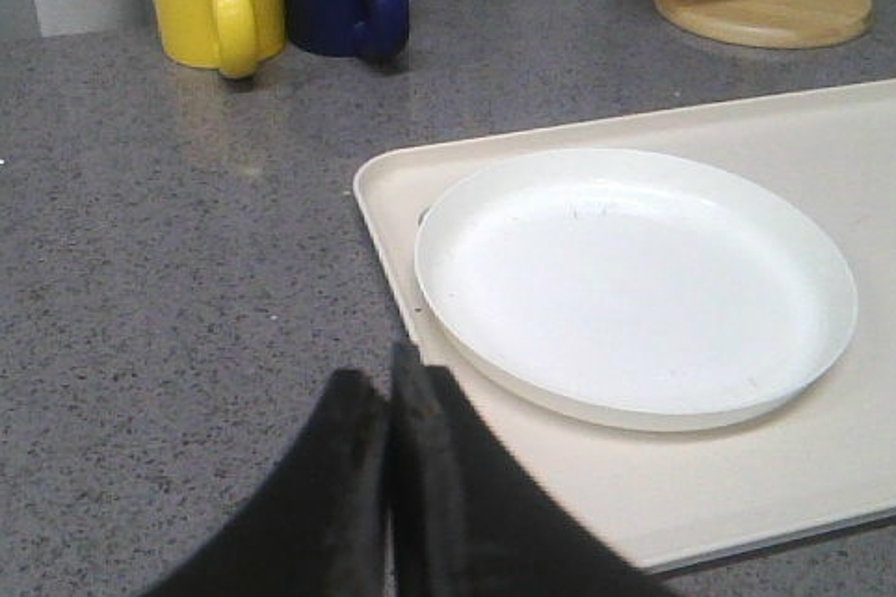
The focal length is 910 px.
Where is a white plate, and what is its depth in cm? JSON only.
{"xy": [631, 289], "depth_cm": 40.7}
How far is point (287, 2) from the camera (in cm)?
62.3
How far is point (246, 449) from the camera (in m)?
0.342
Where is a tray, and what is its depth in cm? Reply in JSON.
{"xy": [874, 159], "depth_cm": 49.4}
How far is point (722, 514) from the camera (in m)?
0.312
